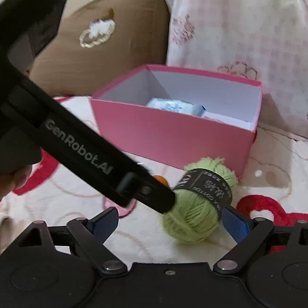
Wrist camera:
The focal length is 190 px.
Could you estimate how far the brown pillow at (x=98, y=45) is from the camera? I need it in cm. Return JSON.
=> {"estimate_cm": 48.0}
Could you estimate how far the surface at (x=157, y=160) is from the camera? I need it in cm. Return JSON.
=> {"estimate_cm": 33.8}
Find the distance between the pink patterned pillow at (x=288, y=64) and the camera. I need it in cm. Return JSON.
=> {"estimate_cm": 29.5}
